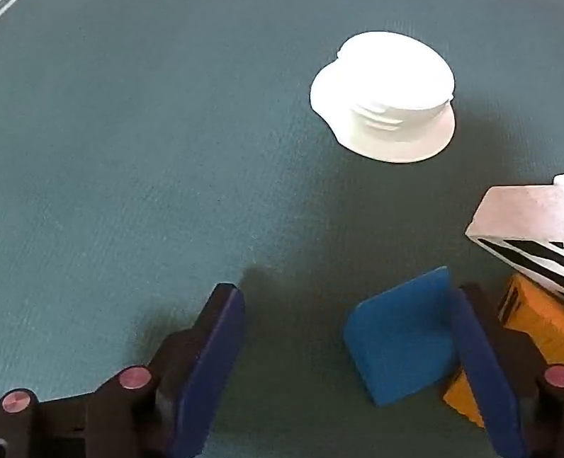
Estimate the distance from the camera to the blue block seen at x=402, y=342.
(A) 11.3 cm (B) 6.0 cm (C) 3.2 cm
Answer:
(A)
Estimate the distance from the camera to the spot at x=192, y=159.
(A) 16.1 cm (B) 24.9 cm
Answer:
(A)
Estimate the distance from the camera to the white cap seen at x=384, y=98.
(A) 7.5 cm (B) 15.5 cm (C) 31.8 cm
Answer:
(B)
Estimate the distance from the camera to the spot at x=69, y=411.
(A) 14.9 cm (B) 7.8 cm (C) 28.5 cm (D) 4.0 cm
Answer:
(B)
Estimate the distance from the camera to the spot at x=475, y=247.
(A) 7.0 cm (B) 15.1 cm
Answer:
(B)
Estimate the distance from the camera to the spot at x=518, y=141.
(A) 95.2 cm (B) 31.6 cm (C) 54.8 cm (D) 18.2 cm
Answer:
(D)
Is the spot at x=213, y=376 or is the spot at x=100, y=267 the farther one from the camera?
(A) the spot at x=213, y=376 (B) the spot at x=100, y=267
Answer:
(B)
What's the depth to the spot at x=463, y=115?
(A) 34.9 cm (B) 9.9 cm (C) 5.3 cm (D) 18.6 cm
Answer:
(D)
